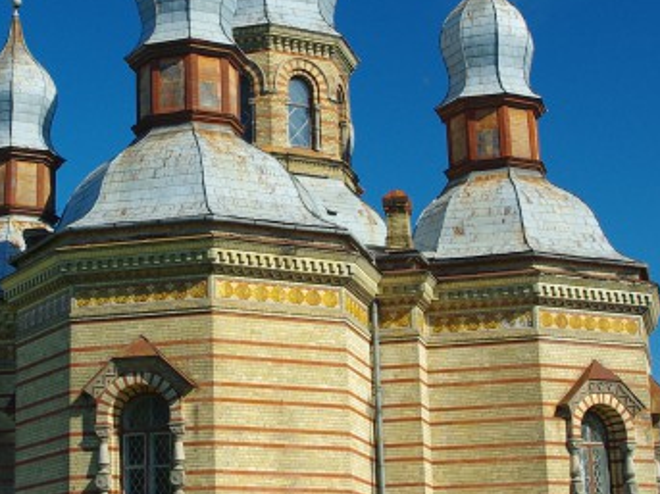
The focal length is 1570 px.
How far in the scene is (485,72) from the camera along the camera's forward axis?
24819 mm

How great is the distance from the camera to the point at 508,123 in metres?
24.4

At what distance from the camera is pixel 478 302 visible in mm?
22517

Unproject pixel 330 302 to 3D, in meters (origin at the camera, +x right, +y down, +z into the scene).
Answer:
(0.00, 0.69, 19.55)

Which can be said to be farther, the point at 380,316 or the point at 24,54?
the point at 24,54

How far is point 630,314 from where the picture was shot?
22984 millimetres

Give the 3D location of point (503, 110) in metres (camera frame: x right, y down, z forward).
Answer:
(2.68, -2.12, 24.47)

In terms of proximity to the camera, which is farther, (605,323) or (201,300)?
(605,323)

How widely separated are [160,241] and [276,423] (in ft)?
8.39

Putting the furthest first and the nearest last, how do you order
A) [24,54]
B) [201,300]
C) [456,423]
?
[24,54] → [456,423] → [201,300]

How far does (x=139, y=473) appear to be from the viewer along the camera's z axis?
18603 millimetres

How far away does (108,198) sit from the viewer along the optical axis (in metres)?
19.6

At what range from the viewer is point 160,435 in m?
18.7

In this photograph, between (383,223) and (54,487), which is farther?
(383,223)

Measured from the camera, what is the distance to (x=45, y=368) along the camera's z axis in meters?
19.5

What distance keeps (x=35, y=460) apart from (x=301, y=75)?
8829 mm

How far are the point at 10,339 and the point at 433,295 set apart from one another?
20.4ft

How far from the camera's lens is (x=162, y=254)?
739 inches

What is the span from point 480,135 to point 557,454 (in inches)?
209

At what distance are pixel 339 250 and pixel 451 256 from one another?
366 centimetres

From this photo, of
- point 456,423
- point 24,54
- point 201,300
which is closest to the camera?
point 201,300

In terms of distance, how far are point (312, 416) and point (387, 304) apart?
3.33 m

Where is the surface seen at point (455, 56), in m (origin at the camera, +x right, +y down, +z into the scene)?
(2.00, -3.05, 25.21)
